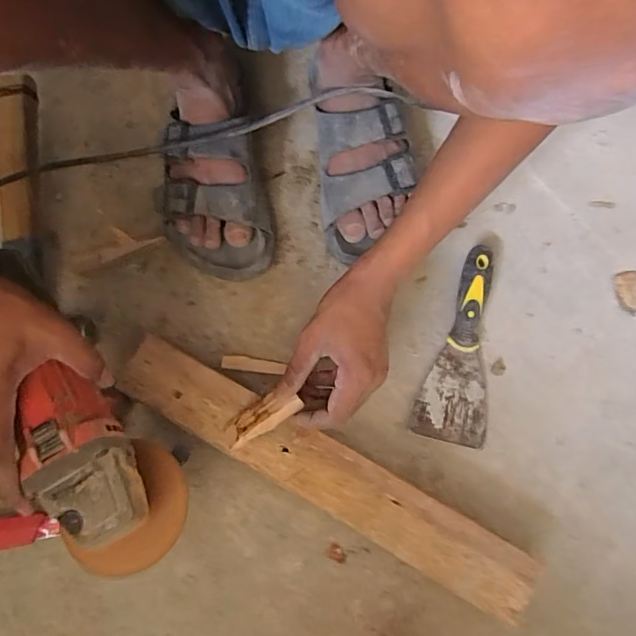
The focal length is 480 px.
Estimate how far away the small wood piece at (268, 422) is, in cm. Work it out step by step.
Edges: (229, 448), (303, 408)
Real size parallel to the image plane ≈ 7.3 cm
Size in pixels = sqrt((303 - 229)^2 + (448 - 408)^2) = 84 px
Distance = focal length * real size / size in pixels = 480 * 7.3 / 84 = 41.7 cm
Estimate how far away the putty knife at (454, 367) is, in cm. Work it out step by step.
Edges: (491, 250), (444, 442)
Real size parallel to the image plane ≈ 19.6 cm
Size in pixels = sqrt((491 - 444)^2 + (442 - 250)^2) = 198 px
Distance = focal length * real size / size in pixels = 480 * 19.6 / 198 = 47.5 cm
